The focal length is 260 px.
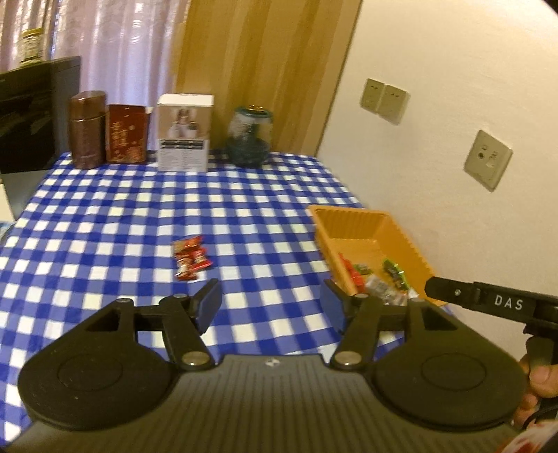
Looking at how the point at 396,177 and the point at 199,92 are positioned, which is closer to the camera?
the point at 396,177

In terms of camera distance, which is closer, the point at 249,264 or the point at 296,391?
the point at 296,391

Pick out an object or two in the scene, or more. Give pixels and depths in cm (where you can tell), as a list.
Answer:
- glass jar [248,138]
- blue-and-white checked tablecloth [105,216]: 43.8 cm
- white carton [184,134]: 57.6 cm

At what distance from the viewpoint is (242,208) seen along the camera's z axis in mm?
560

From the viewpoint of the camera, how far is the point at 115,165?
0.59 meters

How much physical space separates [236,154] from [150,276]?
1.419ft

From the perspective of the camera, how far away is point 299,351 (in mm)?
317

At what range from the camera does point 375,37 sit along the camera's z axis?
0.57 metres

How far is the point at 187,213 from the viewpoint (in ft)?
1.67

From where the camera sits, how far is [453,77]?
0.38 metres

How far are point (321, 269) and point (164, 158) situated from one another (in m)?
0.46

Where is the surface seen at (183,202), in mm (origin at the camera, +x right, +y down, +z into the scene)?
(-186, -37, 534)

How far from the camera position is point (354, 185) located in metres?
0.73

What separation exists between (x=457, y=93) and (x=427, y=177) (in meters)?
0.20

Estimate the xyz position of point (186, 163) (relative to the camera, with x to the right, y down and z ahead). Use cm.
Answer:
(-21.3, -14.3, 62.3)

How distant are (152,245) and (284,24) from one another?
66.6 cm

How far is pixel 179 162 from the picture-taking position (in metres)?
0.62

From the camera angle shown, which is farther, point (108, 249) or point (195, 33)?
point (195, 33)
